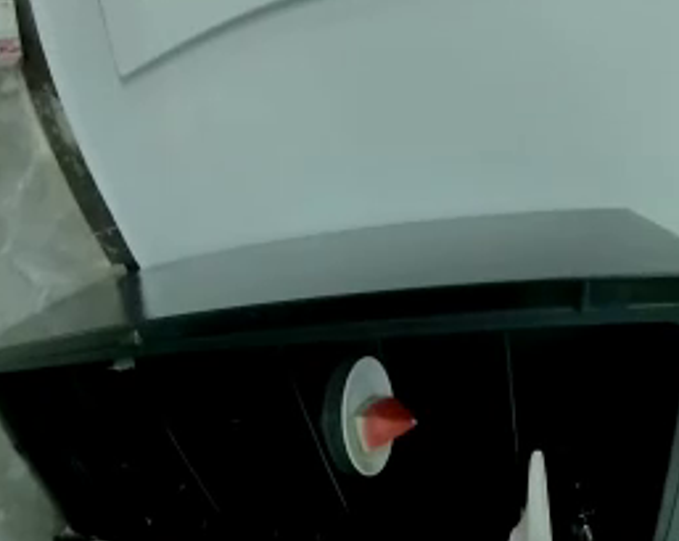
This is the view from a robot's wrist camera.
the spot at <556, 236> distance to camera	0.35 metres
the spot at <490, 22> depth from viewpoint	0.47 metres
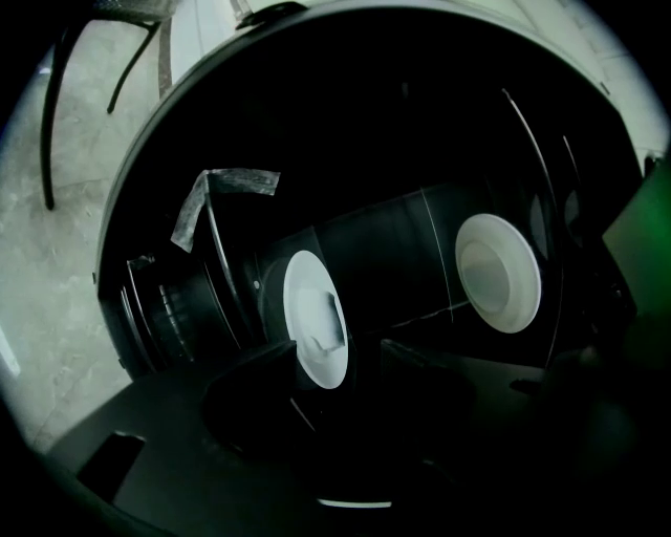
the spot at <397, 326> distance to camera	0.31 metres
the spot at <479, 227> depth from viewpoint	0.15 metres
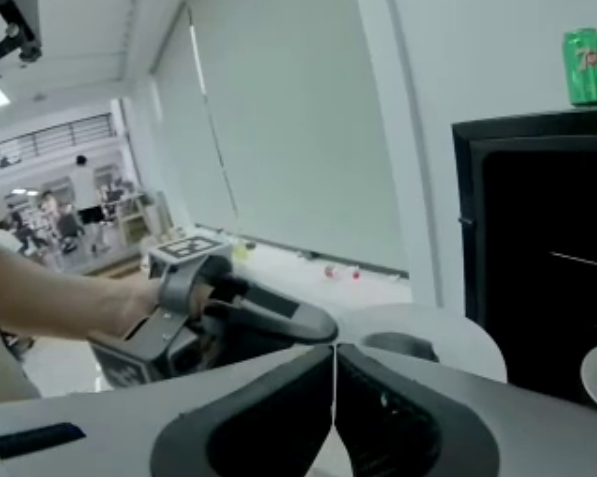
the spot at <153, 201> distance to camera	4.11 metres
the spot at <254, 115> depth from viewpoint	1.59 metres
